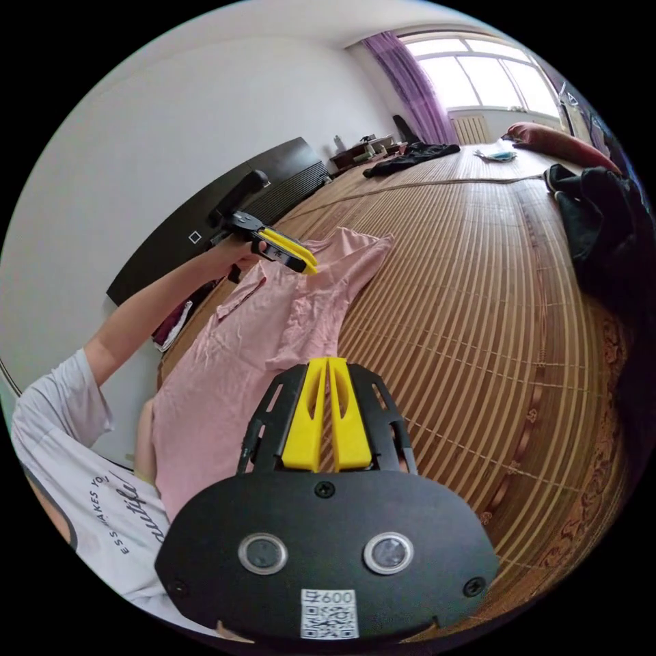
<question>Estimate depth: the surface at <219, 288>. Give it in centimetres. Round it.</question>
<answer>99 cm.</answer>
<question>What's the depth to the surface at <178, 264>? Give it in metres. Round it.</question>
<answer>I'd say 1.25 m.</answer>
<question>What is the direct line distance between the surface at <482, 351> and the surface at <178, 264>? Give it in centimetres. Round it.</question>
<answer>About 188 cm, straight-line.</answer>
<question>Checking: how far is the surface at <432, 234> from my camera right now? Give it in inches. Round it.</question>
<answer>Its depth is about 13 in.</answer>
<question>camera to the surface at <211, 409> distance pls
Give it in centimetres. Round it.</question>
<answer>The depth is 38 cm.</answer>
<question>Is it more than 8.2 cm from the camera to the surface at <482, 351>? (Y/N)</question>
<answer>Y</answer>
